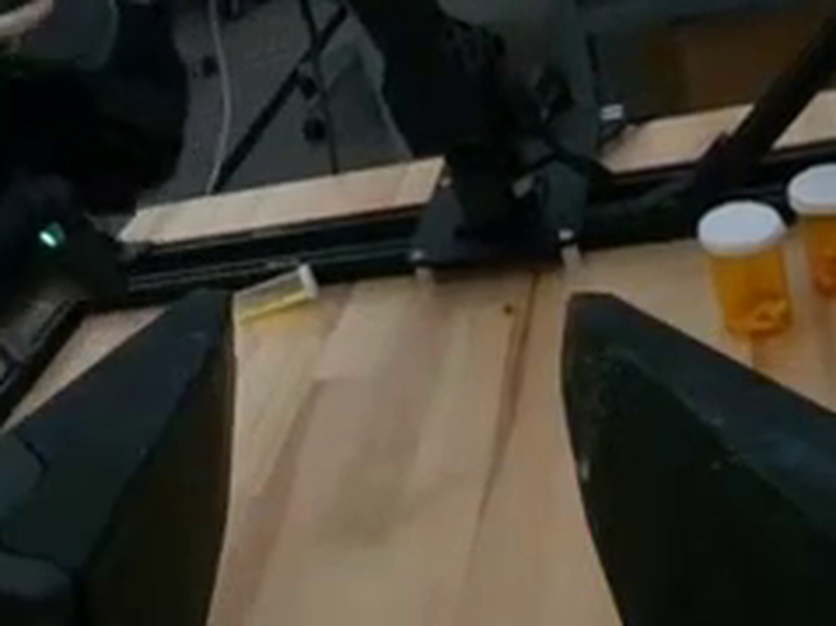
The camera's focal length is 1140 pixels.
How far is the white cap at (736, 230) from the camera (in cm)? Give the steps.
Actual size ≈ 4.7 cm
Opposite edges: (697, 230), (785, 230)
Size in the image = 785 - 697 = 88 px
Depth = focal length * actual size / size in the image = 1140 * 4.7 / 88 = 60.9 cm
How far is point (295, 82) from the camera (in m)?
3.631
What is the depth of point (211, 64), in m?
3.726
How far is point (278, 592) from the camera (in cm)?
59.8
